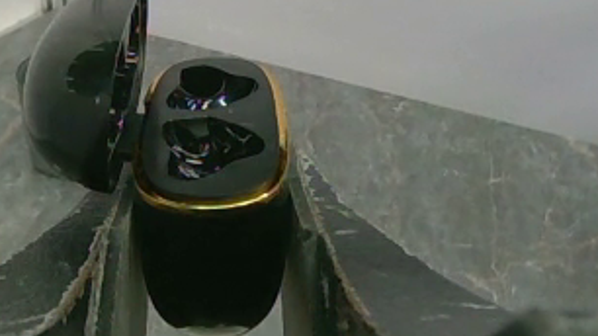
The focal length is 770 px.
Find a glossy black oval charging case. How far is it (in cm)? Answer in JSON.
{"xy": [206, 147], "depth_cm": 12.2}
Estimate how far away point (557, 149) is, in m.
0.716
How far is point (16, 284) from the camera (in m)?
0.084
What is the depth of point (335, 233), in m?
0.102
